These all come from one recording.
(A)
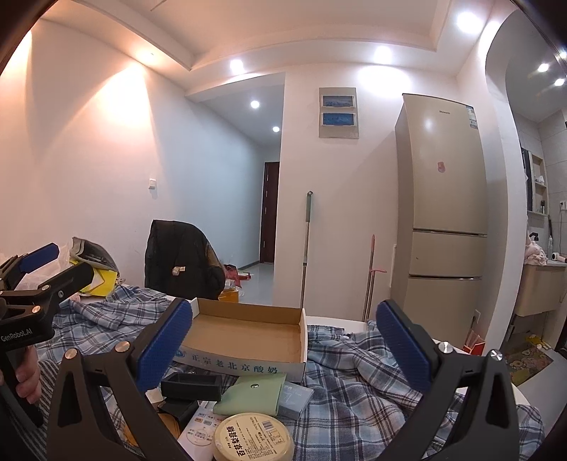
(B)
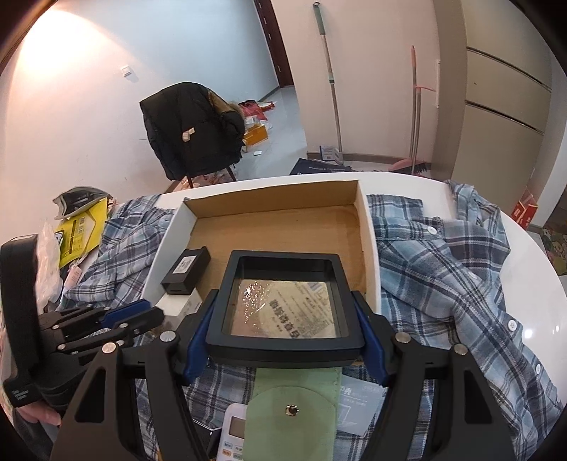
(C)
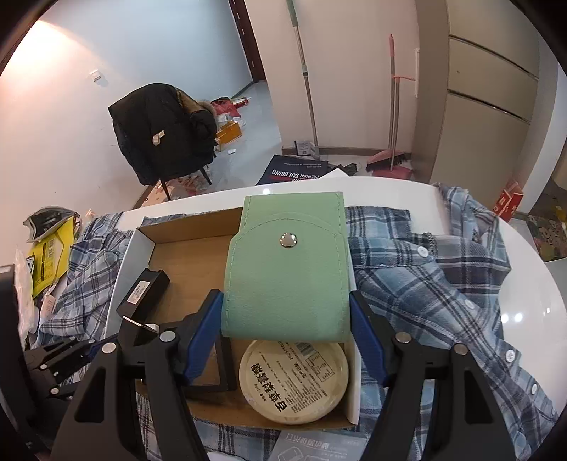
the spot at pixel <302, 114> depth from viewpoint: 1.2 metres
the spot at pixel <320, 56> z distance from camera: 0.9 metres
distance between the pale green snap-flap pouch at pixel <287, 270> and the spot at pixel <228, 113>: 2.3 metres
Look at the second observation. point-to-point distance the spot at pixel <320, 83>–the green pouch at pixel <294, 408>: 1.5 metres
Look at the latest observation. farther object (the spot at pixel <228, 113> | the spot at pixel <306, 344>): the spot at pixel <228, 113>
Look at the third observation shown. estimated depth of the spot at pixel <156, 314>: 0.2 metres
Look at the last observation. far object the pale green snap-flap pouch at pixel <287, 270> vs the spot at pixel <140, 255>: the spot at pixel <140, 255>
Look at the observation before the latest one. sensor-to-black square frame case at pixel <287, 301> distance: 0.1 metres
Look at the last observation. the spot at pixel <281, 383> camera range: 0.1 metres
